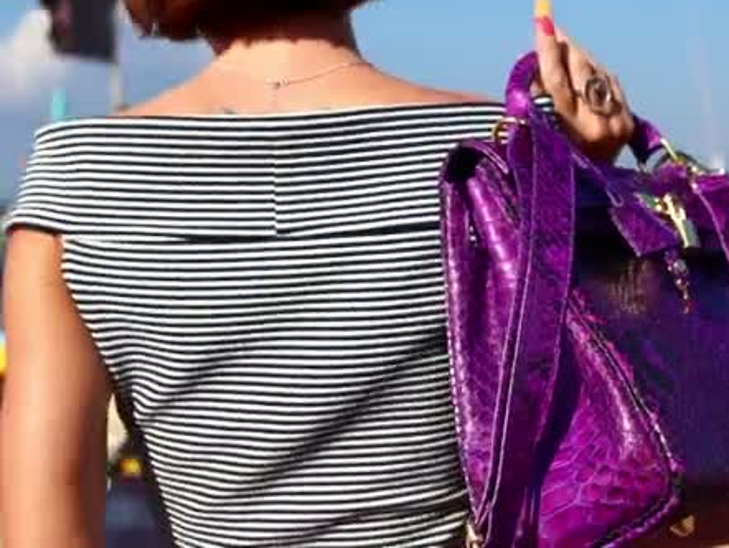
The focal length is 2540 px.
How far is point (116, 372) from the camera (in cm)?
210.6
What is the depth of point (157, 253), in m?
2.049
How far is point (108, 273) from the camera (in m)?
2.054
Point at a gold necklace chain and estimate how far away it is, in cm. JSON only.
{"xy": [292, 80], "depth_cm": 211.8}
